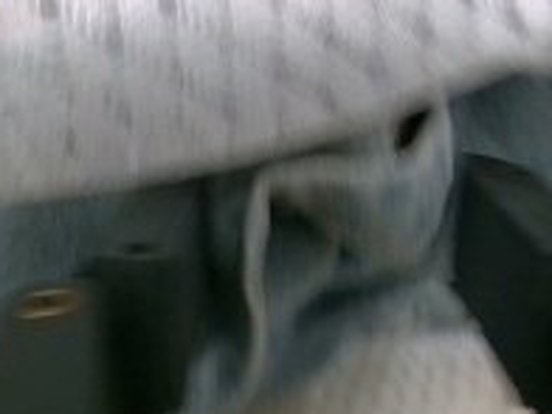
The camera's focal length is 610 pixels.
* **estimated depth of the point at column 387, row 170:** 10cm
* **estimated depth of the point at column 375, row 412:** 13cm
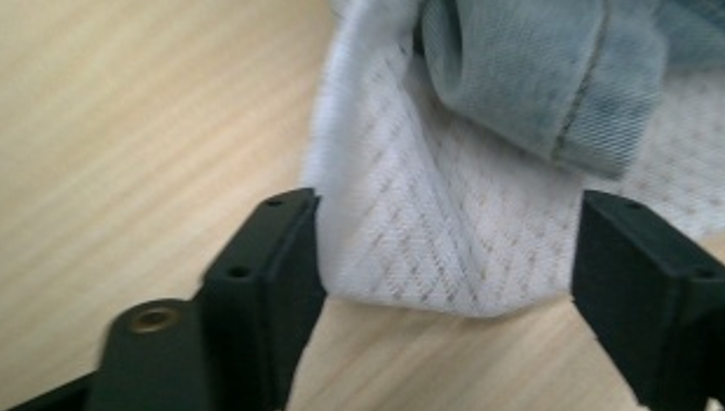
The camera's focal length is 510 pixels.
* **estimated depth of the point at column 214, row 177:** 16cm
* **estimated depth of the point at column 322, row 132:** 12cm
